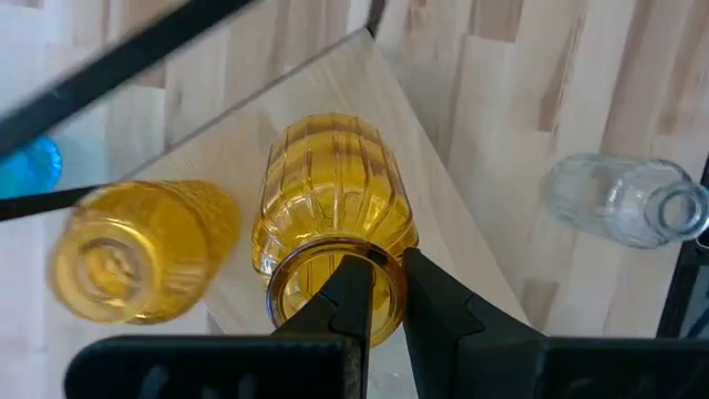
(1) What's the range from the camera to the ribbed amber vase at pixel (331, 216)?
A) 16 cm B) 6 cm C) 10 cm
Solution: C) 10 cm
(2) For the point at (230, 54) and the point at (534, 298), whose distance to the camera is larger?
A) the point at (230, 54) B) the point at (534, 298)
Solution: B) the point at (534, 298)
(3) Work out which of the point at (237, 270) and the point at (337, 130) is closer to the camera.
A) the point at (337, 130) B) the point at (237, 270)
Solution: A) the point at (337, 130)
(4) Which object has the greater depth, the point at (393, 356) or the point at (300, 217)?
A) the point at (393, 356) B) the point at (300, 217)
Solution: A) the point at (393, 356)
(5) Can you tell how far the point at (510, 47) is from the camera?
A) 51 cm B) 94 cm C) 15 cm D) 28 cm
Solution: D) 28 cm
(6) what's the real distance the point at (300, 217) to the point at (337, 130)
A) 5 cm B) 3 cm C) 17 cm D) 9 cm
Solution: A) 5 cm
